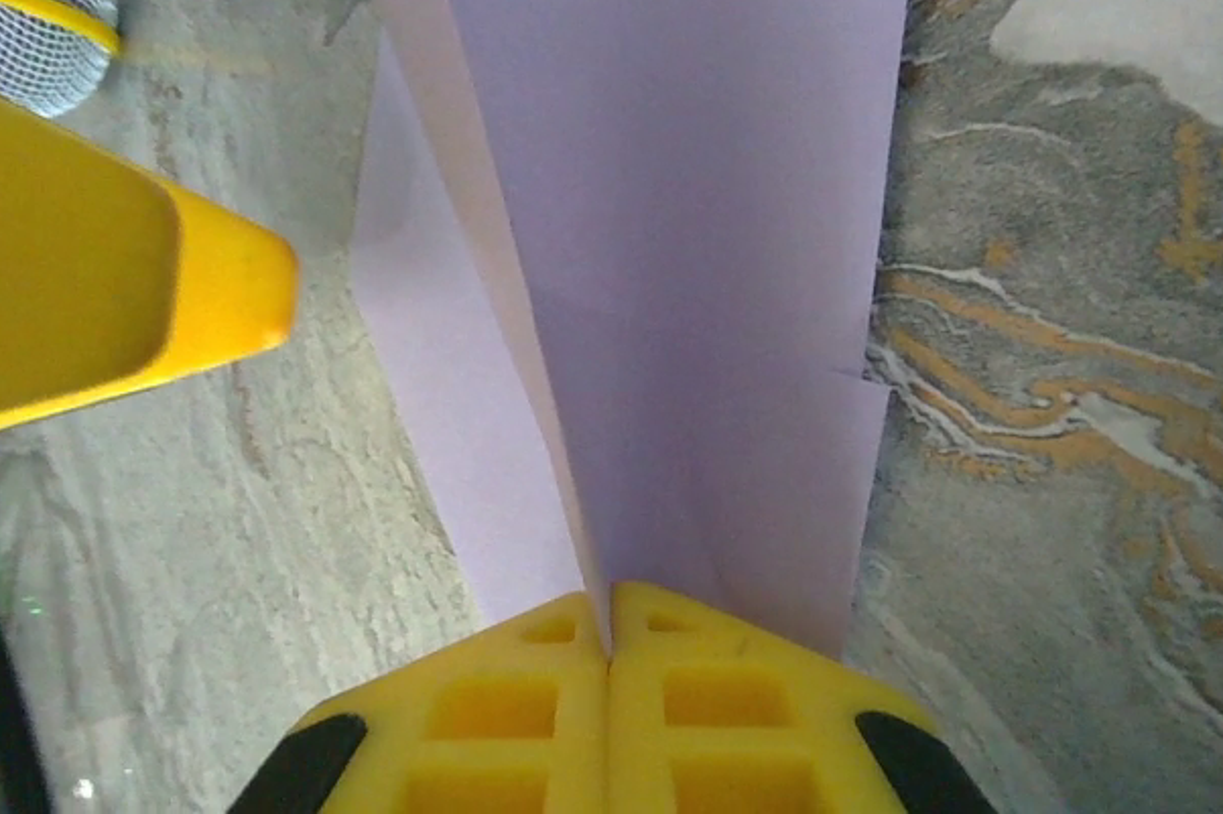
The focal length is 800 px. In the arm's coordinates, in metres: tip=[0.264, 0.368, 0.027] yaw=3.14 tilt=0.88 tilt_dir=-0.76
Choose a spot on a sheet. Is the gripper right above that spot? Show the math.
Sheet: at (701, 206)
Where the gripper would land: (652, 615)
Error right in the image: about 0.011 m
Error up in the image: about 0.050 m
Image right, in the arm's axes = (cos(yaw), sin(yaw)) = (cos(3.14), sin(3.14)) = (-1.000, 0.002)
Image up, in the arm's axes = (-sin(yaw), cos(yaw)) = (-0.002, -1.000)
Move = error right * image right + error up * image up = 0.011 * (-1.000, 0.002) + 0.050 * (-0.002, -1.000) = (-0.011, -0.050) m
Target = tip + move = (0.264, 0.368) + (-0.011, -0.050) = (0.253, 0.318) m
Distance to move = sqrt((-0.011)^2 + (-0.050)^2) = 0.051 m
Lined up (within 0.02 m)? 0.051 >= 0.02, so no
